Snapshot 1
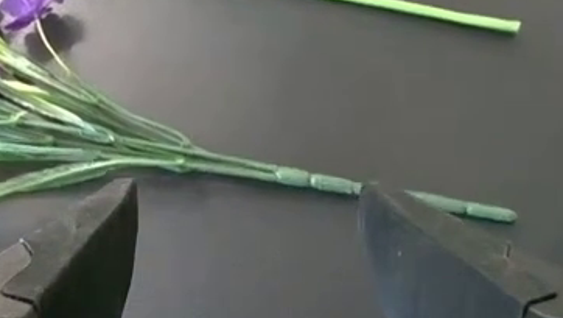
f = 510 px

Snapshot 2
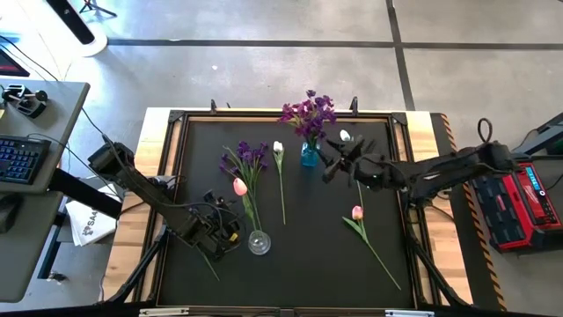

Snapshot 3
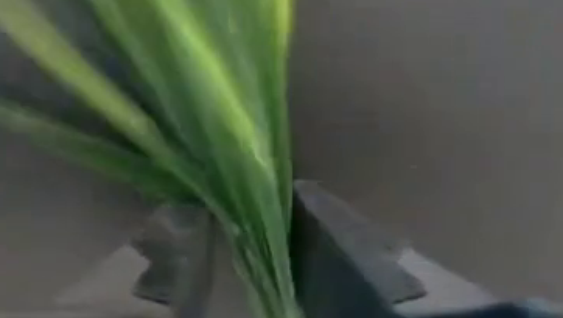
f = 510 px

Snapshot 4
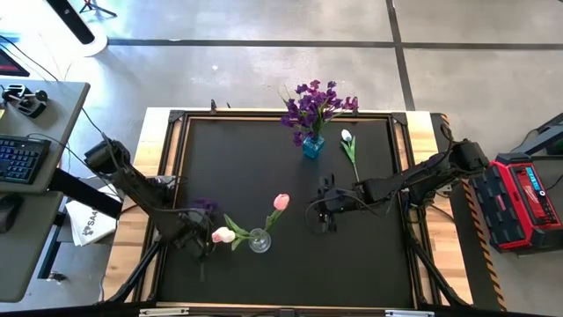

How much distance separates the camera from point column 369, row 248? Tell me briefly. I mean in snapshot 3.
The depth at point column 369, row 248 is 7.7 cm.
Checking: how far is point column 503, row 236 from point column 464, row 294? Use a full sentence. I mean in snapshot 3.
A string stretched from point column 503, row 236 to point column 464, row 294 would measure 7.0 cm.
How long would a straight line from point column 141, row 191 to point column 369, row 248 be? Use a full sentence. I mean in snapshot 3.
In the real scene, point column 141, row 191 and point column 369, row 248 are separated by 5.2 cm, point to point.
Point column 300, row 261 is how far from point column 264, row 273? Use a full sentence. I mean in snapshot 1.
As the crow flies, point column 264, row 273 to point column 300, row 261 is 1.5 cm.
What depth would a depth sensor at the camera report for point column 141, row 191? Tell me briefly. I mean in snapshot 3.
Point column 141, row 191 is at a depth of 10.6 cm.
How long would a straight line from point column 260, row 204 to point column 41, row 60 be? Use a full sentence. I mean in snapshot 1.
The 3D distance between point column 260, row 204 and point column 41, row 60 comes to 15.3 cm.
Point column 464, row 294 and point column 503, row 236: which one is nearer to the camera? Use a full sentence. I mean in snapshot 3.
The nearer to the camera, of point column 464, row 294 and point column 503, row 236, is point column 464, row 294.
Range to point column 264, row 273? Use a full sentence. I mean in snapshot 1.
From where the picture was taken, point column 264, row 273 is about 20.2 cm away.
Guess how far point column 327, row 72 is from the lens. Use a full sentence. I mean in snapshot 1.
Judging by eye, point column 327, row 72 is 23.7 cm from the camera.
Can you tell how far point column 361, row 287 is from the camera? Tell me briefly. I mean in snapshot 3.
Point column 361, row 287 sits 7.0 cm from the camera.
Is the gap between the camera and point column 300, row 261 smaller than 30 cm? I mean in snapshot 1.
Yes
